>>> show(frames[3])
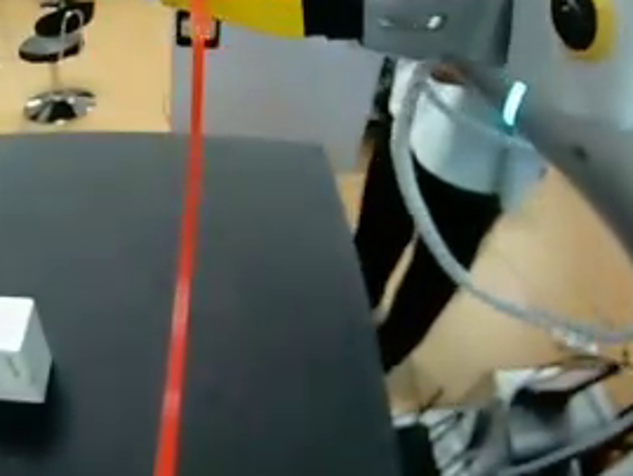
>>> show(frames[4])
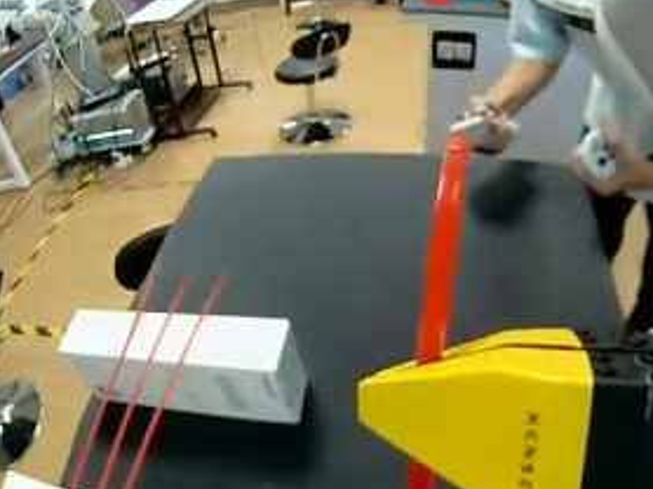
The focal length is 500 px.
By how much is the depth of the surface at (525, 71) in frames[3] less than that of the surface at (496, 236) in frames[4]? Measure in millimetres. 534 millimeters
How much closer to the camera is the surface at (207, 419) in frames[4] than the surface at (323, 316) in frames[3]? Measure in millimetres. 91 millimeters
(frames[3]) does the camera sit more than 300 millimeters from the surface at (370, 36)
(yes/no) no
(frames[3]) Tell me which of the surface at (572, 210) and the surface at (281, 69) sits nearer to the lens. the surface at (281, 69)
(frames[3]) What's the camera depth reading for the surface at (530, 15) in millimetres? 153 millimeters
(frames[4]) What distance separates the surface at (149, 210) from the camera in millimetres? 2294 millimeters
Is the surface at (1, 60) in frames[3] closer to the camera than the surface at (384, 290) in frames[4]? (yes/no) no
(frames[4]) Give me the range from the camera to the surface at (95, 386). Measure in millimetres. 558 millimeters
